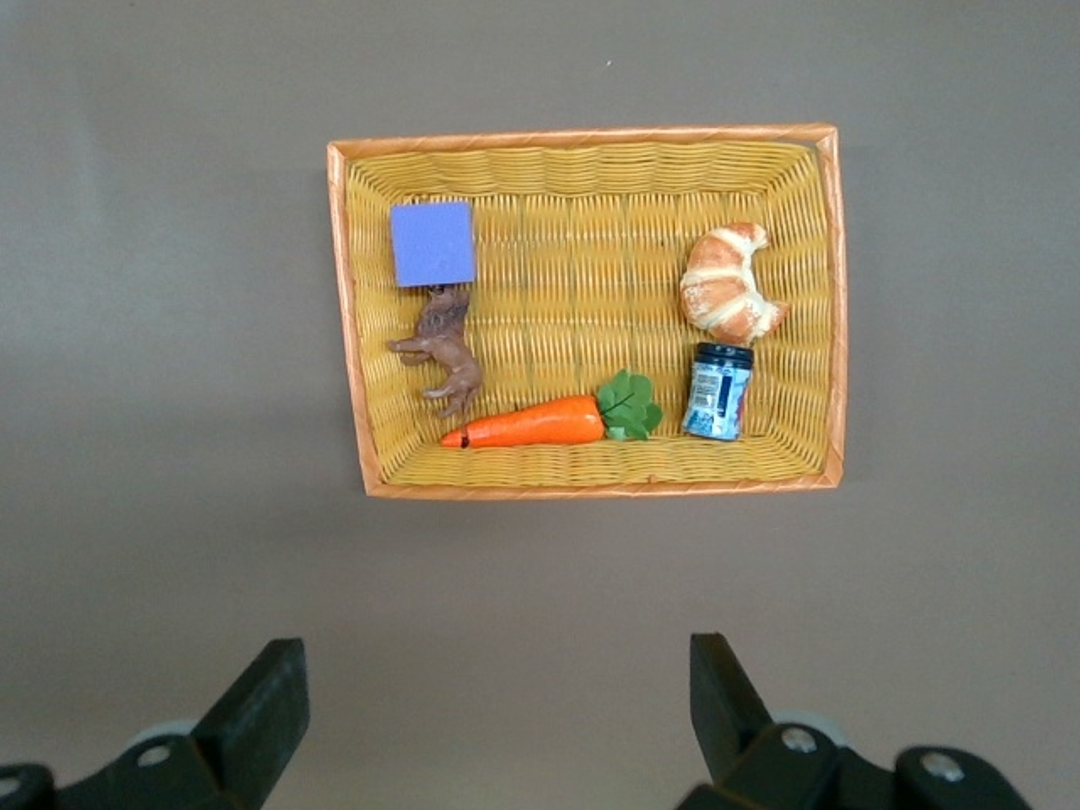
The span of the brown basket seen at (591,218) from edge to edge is 38.7 cm.
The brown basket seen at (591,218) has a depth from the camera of 55.1 cm.
